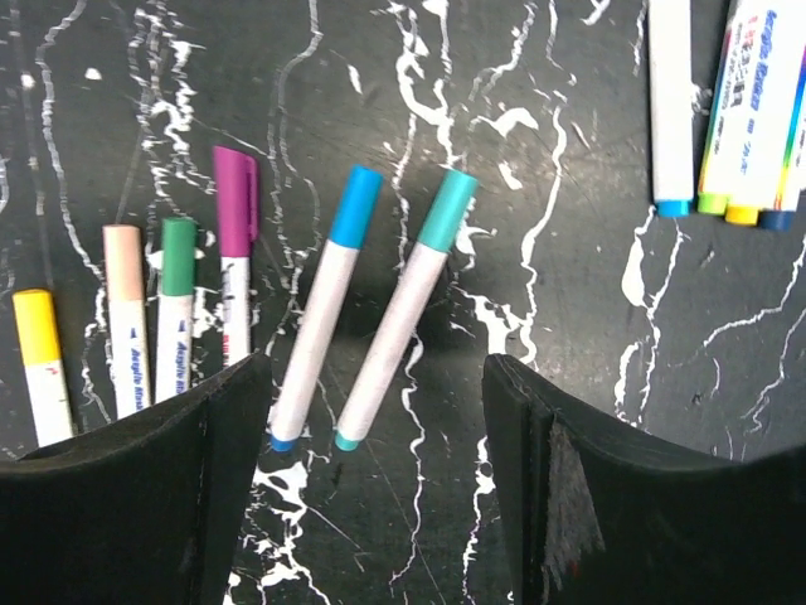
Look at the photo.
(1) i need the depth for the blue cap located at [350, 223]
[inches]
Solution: 7
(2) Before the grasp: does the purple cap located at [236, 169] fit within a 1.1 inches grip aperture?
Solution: Yes
